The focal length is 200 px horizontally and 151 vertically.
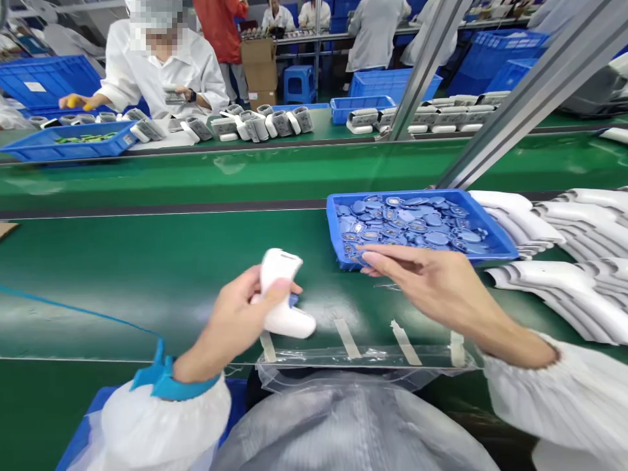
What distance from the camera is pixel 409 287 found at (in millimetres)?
207

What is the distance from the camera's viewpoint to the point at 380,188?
1028mm

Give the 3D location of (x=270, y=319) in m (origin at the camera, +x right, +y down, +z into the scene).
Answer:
(-0.054, 0.138, 0.249)

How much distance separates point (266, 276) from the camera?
0.23 meters

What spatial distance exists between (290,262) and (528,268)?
1.123 ft

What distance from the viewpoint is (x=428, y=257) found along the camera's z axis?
0.20m

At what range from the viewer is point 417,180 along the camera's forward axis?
3.355ft

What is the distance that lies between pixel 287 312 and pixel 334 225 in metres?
0.19

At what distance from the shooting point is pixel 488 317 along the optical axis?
0.578ft

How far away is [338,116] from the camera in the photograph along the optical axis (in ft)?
2.32

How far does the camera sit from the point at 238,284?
0.721 feet

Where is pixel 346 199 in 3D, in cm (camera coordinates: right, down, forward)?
(5.9, -9.1, 39.3)

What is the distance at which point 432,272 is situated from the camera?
0.20m

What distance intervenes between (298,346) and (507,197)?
1.560ft

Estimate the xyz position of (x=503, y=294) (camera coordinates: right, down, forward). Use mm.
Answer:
(296, 124, 363)
